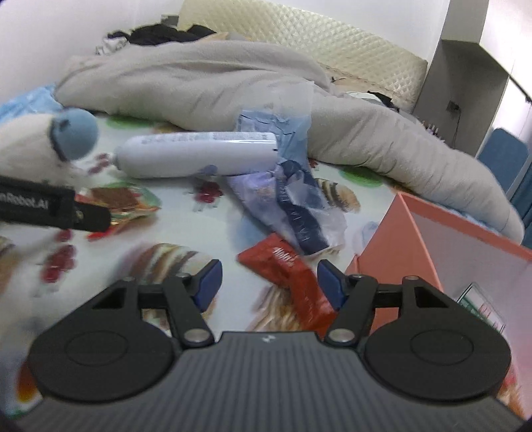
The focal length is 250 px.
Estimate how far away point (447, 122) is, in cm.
152.3
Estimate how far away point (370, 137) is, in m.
0.486
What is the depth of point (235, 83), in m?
0.463
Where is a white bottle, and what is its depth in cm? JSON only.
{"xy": [182, 153], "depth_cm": 29.8}
